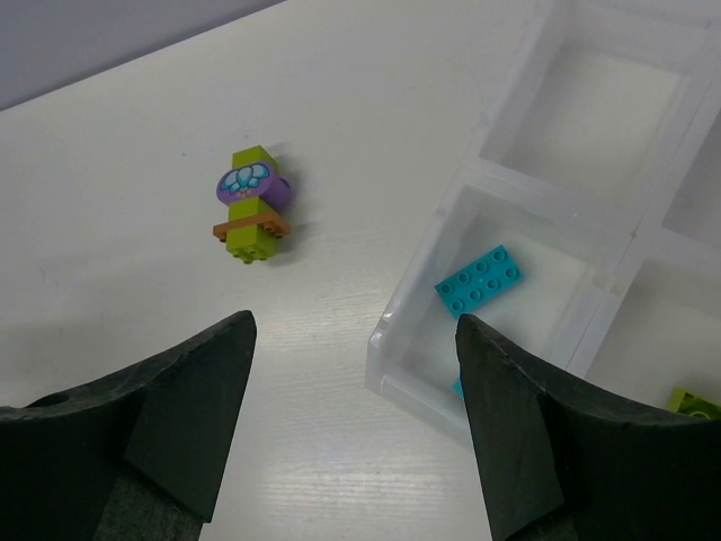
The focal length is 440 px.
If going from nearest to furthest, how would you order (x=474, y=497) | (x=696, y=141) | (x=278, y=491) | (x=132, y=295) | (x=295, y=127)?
(x=696, y=141) < (x=474, y=497) < (x=278, y=491) < (x=295, y=127) < (x=132, y=295)

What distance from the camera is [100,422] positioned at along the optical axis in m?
0.067

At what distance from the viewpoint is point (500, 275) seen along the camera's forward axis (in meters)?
0.344

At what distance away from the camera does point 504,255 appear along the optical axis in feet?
1.121

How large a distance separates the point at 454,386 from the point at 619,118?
0.815ft

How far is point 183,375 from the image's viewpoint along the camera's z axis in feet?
0.312

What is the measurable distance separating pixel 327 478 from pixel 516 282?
232 millimetres

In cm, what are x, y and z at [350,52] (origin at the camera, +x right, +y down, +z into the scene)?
(-1.9, -21.3, 43.5)

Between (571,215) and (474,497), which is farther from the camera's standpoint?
(474,497)

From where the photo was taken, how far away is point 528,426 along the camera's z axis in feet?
0.262

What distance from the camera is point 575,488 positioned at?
6.3 centimetres

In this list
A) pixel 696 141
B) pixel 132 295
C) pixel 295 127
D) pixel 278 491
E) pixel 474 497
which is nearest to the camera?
pixel 696 141

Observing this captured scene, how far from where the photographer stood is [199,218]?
46.5 cm

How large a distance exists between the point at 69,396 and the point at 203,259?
0.397m

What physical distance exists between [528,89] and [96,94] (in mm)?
511

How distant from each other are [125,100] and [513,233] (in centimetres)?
47.5

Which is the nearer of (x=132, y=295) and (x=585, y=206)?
(x=585, y=206)

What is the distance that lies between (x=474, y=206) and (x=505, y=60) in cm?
14.4

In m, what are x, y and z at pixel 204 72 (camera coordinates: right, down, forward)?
(-0.185, -0.219, 0.491)

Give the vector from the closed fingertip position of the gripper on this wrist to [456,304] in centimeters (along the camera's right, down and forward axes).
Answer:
(7.4, 1.1, 20.1)

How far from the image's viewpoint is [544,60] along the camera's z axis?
345mm

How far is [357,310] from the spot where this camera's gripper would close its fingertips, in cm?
24.8

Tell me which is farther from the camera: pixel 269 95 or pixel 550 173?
pixel 269 95

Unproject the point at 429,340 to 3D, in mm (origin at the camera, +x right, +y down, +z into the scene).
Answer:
(50, 61, 372)

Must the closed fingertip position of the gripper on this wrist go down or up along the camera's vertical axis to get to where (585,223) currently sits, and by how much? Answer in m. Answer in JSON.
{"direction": "up", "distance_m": 0.046}

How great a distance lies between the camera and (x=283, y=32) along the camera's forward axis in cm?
46.5

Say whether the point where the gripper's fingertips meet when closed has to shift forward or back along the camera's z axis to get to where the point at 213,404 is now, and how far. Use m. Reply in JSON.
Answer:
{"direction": "back", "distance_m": 0.036}
